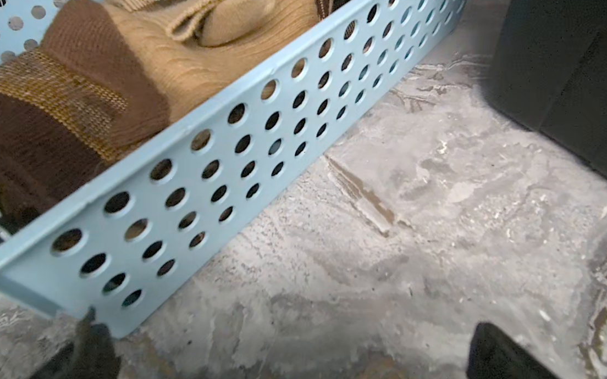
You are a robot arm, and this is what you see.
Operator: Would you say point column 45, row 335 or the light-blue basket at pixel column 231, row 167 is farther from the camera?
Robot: point column 45, row 335
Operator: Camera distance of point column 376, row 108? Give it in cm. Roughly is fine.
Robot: 22 cm
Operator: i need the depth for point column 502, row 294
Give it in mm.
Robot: 159 mm
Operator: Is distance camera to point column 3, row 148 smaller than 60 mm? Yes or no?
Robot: no
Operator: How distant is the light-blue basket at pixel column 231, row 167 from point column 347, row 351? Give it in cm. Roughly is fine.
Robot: 8 cm
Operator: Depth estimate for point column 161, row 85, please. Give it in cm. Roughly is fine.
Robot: 12 cm
